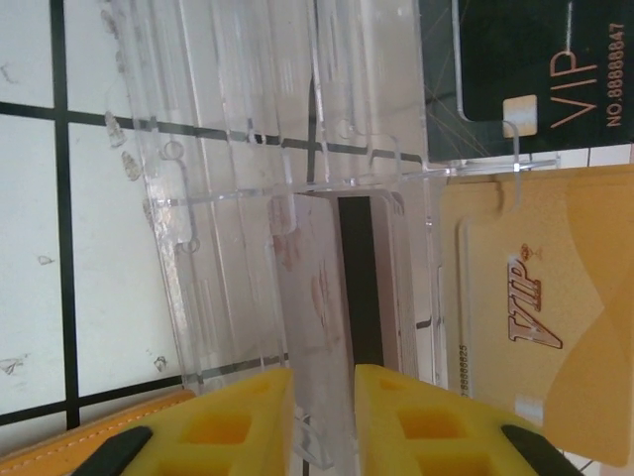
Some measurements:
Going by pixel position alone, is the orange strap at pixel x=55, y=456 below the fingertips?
yes
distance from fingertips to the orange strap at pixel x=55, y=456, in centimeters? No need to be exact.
10 centimeters
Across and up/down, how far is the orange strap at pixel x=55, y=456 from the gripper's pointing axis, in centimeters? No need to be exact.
left 9 centimeters / down 4 centimeters
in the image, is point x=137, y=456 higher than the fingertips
no
